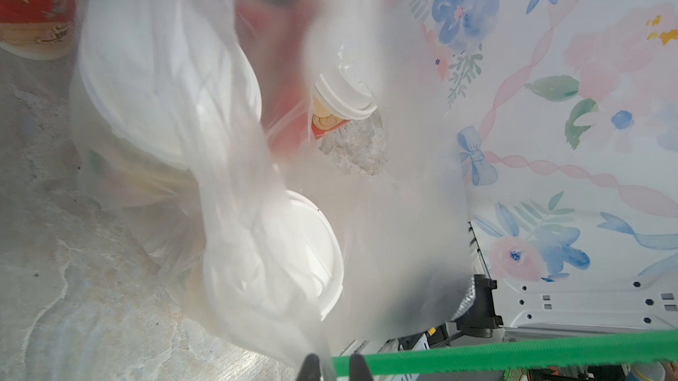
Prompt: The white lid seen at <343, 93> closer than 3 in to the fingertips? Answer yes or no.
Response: no

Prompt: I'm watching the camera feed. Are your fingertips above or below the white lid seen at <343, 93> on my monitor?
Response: below

